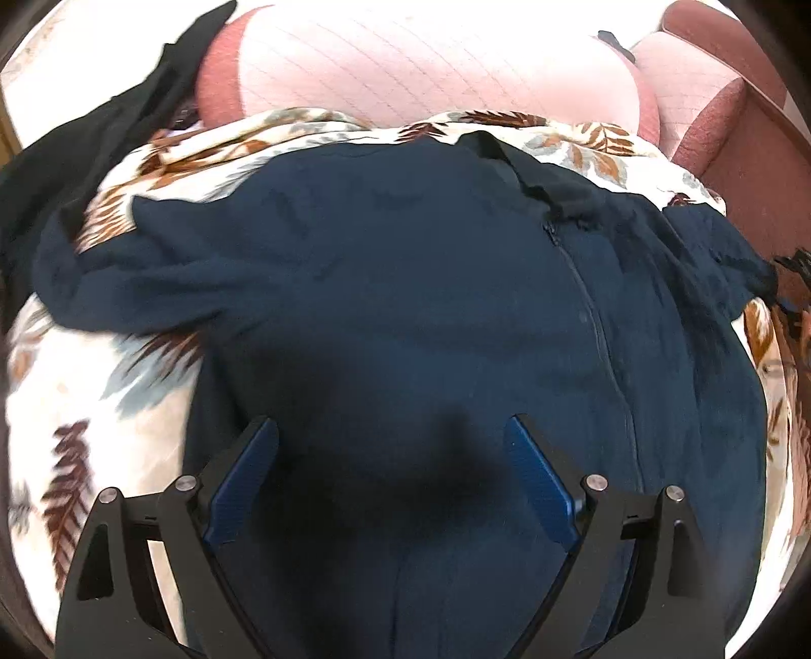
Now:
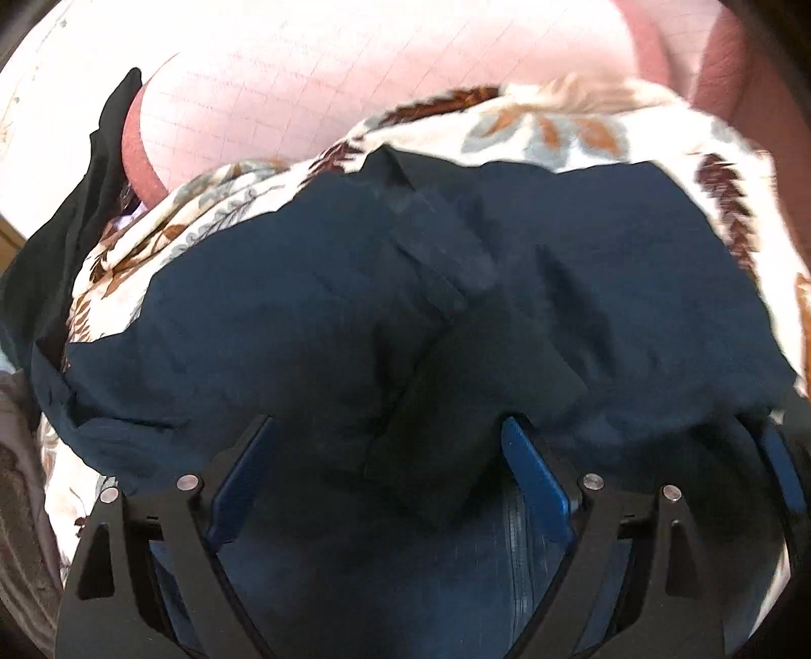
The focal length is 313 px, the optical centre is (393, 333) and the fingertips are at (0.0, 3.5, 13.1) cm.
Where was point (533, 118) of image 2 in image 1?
[568, 145]
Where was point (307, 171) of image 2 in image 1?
[397, 134]
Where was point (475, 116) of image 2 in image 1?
[530, 134]
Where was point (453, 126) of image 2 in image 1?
[515, 136]
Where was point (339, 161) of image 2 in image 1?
[429, 134]
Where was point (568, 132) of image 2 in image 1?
[590, 159]
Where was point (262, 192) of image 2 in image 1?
[356, 138]
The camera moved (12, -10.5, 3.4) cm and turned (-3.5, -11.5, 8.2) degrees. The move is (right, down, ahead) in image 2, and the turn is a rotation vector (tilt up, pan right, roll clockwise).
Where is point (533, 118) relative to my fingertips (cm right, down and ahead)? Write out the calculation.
Same point in image 1: (568, 145)
Lens distortion: too large to triangulate
Depth by eye ~ 20.8 cm
Right of the camera ~ 12.5 cm
Down from the camera ~ -19.1 cm
From the fingertips = (right, down, depth) - fingertips = (12.5, -19.1, 20.8) - (0.0, 3.5, 13.1) = (12.5, -22.6, 7.7) cm
Between the fingers? no
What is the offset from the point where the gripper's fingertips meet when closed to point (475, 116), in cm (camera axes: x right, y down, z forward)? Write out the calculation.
Same point in image 1: (530, 134)
Lens distortion: too large to triangulate
Depth by eye ~ 22.6 cm
Right of the camera ~ 7.4 cm
Down from the camera ~ -19.6 cm
From the fingertips = (right, down, depth) - fingertips = (7.4, -19.6, 22.6) - (0.0, 3.5, 13.1) = (7.4, -23.1, 9.5) cm
Between the fingers? no
